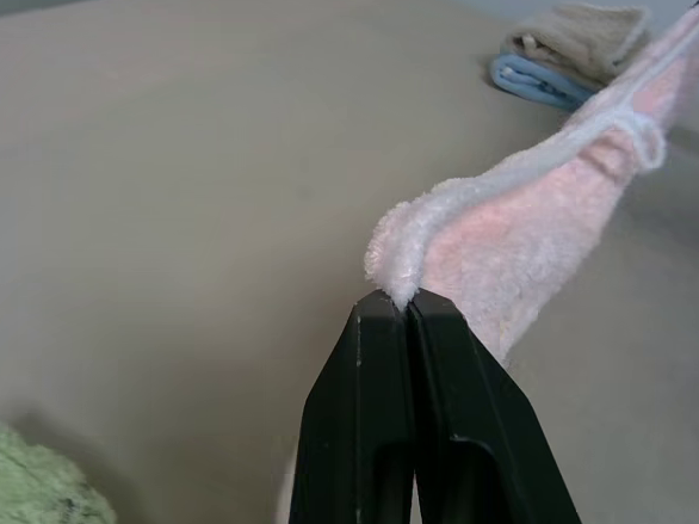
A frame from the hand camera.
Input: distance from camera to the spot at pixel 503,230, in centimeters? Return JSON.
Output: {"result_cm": 14.0}
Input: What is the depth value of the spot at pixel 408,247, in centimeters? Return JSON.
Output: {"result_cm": 9.9}
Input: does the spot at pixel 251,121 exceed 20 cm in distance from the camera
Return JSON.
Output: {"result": true}
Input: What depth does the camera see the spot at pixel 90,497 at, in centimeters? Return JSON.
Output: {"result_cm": 17.4}
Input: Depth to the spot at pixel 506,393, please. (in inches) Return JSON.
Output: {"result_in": 2.6}
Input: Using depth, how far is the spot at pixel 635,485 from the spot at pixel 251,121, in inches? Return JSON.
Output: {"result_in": 14.3}
